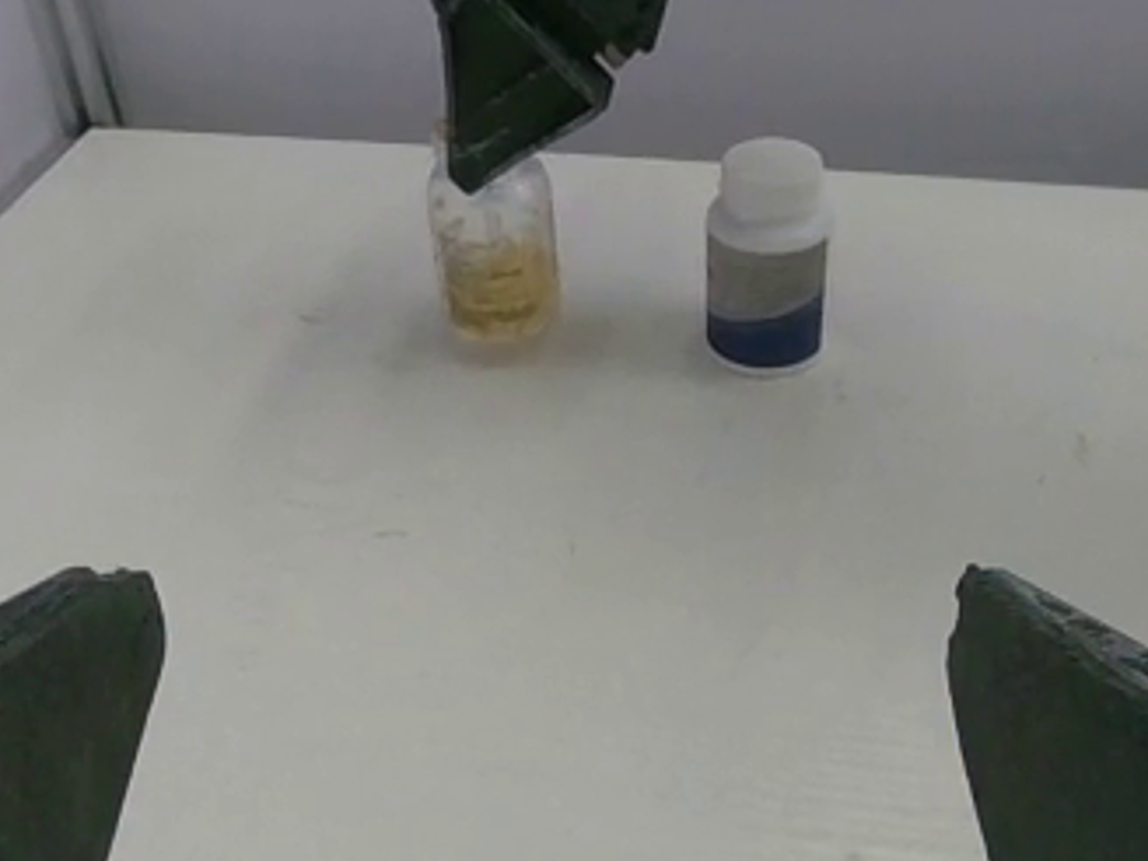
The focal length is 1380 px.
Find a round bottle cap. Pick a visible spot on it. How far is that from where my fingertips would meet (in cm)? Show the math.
Where the fingertips would meet: at (541, 604), depth ≈ 14.9 cm
Round bottle cap: at (768, 176), depth ≈ 52.1 cm
Ahead = object depth − fingertip depth = 52.1 − 14.9 = 37.2 cm
Right of the fingertips ≈ 8.6 cm
Down from the fingertips ≈ -11.7 cm
Distance = √(ahead² + right² + down²) = √(37.2² + 8.6² + (-11.7)²) = 39.9 cm
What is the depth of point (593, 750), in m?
0.428
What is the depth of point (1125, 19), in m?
0.660
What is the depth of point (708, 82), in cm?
73.0
